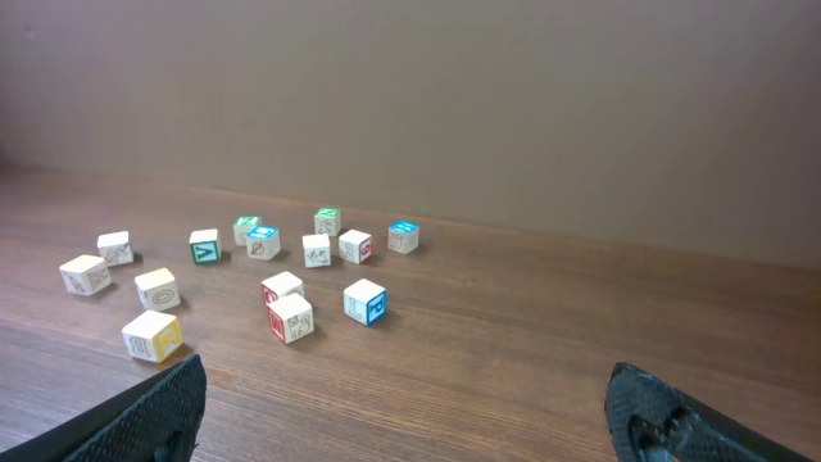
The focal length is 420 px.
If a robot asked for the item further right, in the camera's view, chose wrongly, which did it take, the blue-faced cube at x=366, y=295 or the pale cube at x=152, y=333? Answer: the pale cube
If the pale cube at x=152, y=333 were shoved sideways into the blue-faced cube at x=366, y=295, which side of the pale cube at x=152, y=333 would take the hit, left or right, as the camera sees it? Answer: right
